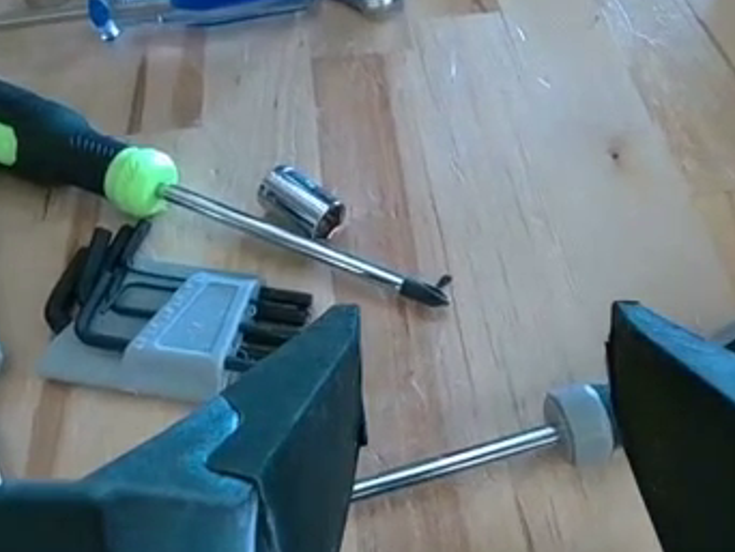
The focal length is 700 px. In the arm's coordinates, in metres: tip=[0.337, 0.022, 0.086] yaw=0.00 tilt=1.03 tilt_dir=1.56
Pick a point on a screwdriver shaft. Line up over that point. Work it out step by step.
Screwdriver shaft: pixel (445, 458)
Spot straight below the gripper: (460, 507)
Gap right in the picture ≈ -0.003 m
Gap up in the picture ≈ 0.012 m
Picture right, in the arm's axes = (cos(yaw), sin(yaw)) = (cos(0.00), sin(0.00)) = (1.000, 0.000)
Picture up, in the arm's axes = (-sin(yaw), cos(yaw)) = (0.000, 1.000)
Move = gap right × picture right + gap up × picture up = -0.003 × (1.000, 0.000) + 0.012 × (0.000, 1.000) = (-0.003, 0.012) m
New position = tip + move = (0.337, 0.022) + (-0.003, 0.012) = (0.334, 0.034) m
Length of the move = √((-0.003)² + 0.012²) = 0.012 m
Lined up before the move (within 0.02 m)? 0.012 < 0.02, so yes
